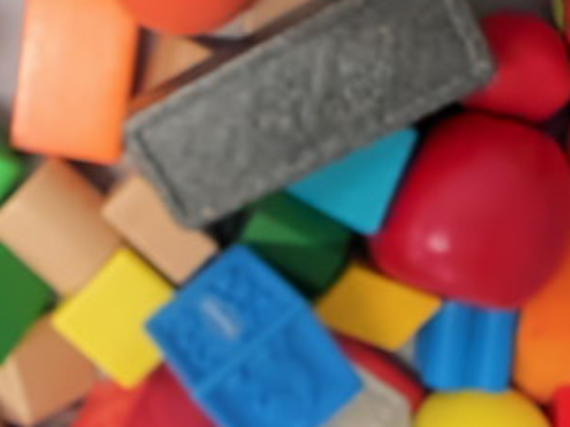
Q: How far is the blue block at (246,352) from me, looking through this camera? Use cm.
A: 34.5 cm
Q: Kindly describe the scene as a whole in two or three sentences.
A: Many objects in red, orange, yellow, green, blue and tan are heaped closely together and fill the view. A long grey bar with a rough-looking surface lies diagonally across the upper part, with a glossy, rounded red object to its right. A blue block with a textured surface rests among the other pieces in the lower part.
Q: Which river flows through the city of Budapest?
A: The Danube
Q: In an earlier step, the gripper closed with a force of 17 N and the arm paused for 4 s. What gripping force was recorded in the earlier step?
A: 17 N
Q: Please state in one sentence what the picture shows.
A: The picture shows a blurry, close view of a jumbled pile of colourful blocks and rounded objects.
